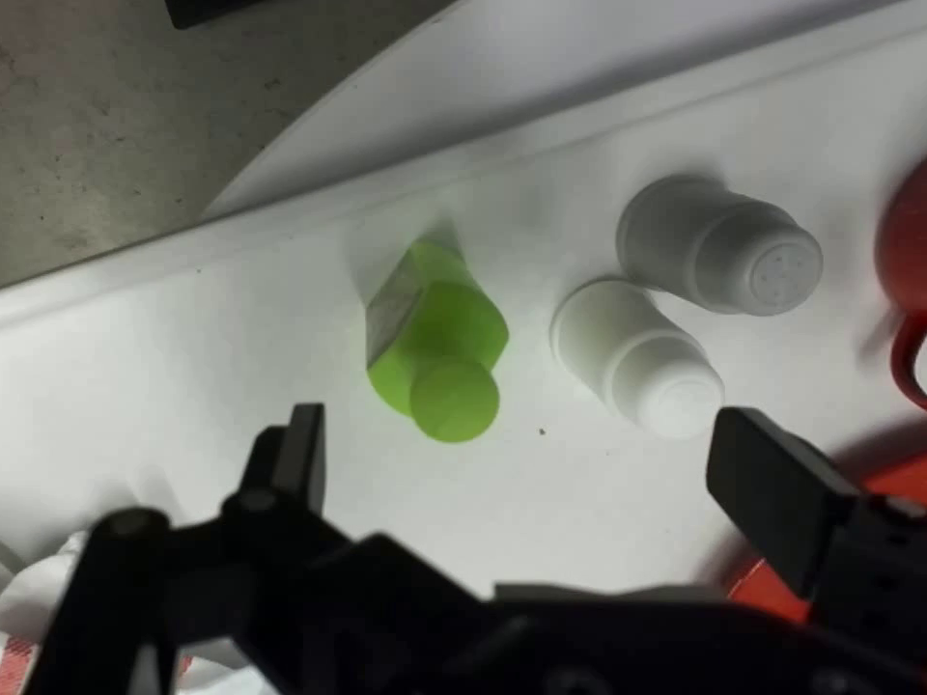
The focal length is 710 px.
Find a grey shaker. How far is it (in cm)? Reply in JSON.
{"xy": [718, 247], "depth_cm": 21.4}
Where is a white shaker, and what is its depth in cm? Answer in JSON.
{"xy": [635, 356], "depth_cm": 22.5}
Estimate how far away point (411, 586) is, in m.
0.090
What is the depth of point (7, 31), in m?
0.945
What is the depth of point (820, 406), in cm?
29.9
